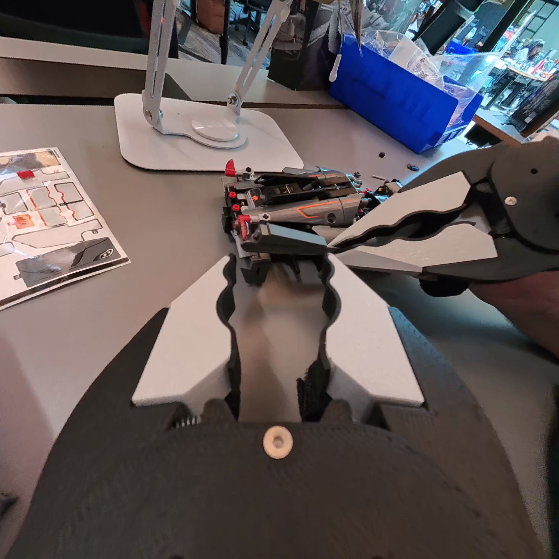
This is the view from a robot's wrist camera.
Is the point at (388, 235) less than 30 cm away from where the picture was taken? (yes/no) yes
Between the point at (126, 180) and the point at (160, 253), which is at greater depth? The point at (126, 180) is the more distant one.
Please report the distance between the lens and the point at (552, 529). Report lengths in cm. About 16.1 cm.
Of the two, the point at (226, 291) and the point at (52, 188), which one is farther back? Probably the point at (52, 188).
